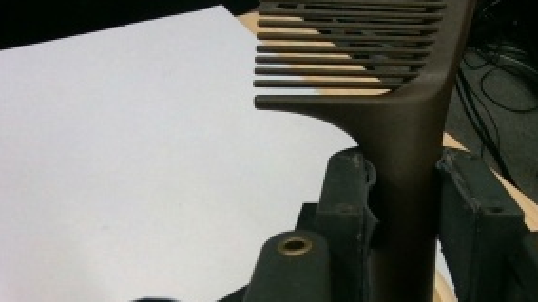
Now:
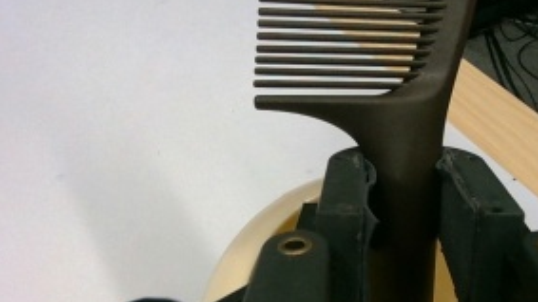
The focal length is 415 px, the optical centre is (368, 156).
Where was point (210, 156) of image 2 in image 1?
[221, 208]
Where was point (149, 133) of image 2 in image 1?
[171, 190]
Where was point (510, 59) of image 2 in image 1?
[473, 86]
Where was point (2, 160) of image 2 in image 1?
[58, 217]
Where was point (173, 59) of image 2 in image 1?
[184, 125]
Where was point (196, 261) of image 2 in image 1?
[218, 292]
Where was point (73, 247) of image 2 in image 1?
[123, 286]
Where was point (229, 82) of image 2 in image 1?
[233, 142]
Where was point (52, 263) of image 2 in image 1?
[108, 298]
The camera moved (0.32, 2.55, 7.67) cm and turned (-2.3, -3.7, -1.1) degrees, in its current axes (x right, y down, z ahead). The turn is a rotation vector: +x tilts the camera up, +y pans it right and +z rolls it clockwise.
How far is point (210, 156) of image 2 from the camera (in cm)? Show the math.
Match in image 1: (221, 208)
Lens distortion: small
Without the rotation = (221, 208) rotated by (2.3, 3.7, 1.1) degrees = (250, 188)
Parallax in x = 250 − 210 = 40 px
Pixels from centre = 250 − 368 = -118 px
Depth = (focal length × move right − pixels from centre × move ahead) / parallax = (415 × 0.32 − (-118) × 7.67) / 40 = (132.8 − (-905.06)) / 40 = 1037.86 / 40 = 25.9 cm
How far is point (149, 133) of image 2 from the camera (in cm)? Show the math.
Match in image 1: (171, 190)
Lens distortion: small
Without the rotation = (171, 190) rotated by (2.3, 3.7, 1.1) degrees = (203, 169)
Parallax in x = 203 − 149 = 54 px
Pixels from centre = 203 − 368 = -165 px
Depth = (focal length × move right − pixels from centre × move ahead) / parallax = (415 × 0.32 − (-165) × 7.67) / 54 = (132.8 − (-1265.55)) / 54 = 1398.35 / 54 = 25.9 cm
